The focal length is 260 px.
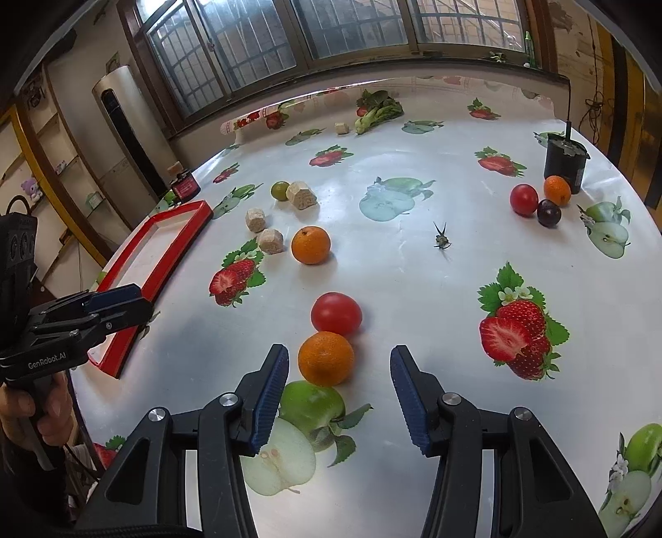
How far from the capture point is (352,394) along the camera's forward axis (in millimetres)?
151

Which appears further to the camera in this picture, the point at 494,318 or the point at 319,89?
the point at 319,89

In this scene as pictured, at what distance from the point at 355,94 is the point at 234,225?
0.448 m

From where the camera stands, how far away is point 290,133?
561 mm

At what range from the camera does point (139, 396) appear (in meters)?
0.187

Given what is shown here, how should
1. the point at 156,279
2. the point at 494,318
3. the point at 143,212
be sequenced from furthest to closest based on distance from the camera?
the point at 143,212 → the point at 156,279 → the point at 494,318

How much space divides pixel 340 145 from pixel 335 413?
0.419 meters

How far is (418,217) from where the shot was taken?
237 millimetres

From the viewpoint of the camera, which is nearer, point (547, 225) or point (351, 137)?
point (547, 225)

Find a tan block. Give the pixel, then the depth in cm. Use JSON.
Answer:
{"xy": [271, 241], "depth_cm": 24.2}

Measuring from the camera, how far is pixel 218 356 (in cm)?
19.5

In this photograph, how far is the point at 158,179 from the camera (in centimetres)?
150.9

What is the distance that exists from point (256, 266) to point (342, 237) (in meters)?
0.093

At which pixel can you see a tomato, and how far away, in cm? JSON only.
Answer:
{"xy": [336, 313], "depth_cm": 16.4}

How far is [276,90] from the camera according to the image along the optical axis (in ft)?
3.741

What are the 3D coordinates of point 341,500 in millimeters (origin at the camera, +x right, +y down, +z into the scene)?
(3, 125, 109)

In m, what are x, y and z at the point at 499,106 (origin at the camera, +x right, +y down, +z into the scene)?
(0.367, -0.407, 0.383)

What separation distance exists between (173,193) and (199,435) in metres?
0.622

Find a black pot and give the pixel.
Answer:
[564,161]

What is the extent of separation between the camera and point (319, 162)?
14.88 inches
